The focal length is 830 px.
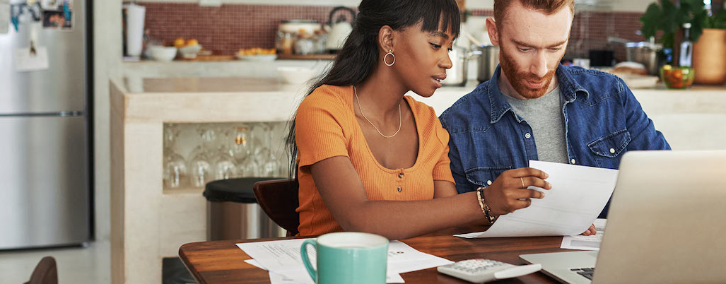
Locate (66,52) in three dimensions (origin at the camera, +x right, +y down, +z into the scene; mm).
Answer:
(-1408, -425, 3944)

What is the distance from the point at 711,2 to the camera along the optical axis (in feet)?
12.7

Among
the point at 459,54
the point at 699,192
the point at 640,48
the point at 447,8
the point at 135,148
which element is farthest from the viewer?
the point at 640,48

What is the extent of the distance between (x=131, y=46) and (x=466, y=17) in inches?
81.3

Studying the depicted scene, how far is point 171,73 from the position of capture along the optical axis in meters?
4.45

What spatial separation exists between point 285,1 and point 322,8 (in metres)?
0.24

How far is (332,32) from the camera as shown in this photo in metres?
4.90

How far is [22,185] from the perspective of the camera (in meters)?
4.00

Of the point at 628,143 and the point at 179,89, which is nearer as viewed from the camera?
the point at 628,143

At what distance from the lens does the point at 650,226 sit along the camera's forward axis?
3.37 ft

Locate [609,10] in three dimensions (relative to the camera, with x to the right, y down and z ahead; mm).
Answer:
(1404, -748, 4768)

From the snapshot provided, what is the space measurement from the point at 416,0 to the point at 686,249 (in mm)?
724

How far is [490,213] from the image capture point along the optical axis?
1336 millimetres

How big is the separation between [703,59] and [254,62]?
7.79 feet

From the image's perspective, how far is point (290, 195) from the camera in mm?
1743

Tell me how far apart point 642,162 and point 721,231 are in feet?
0.58

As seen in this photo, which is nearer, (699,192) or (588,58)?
(699,192)

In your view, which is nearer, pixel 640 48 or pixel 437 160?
pixel 437 160

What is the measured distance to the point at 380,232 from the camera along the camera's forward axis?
1.36 metres

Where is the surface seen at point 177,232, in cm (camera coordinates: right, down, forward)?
(-56, 27, 250)

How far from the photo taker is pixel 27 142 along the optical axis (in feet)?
13.0

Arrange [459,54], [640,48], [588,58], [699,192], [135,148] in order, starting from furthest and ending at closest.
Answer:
1. [588,58]
2. [640,48]
3. [459,54]
4. [135,148]
5. [699,192]

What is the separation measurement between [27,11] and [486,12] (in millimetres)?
2977
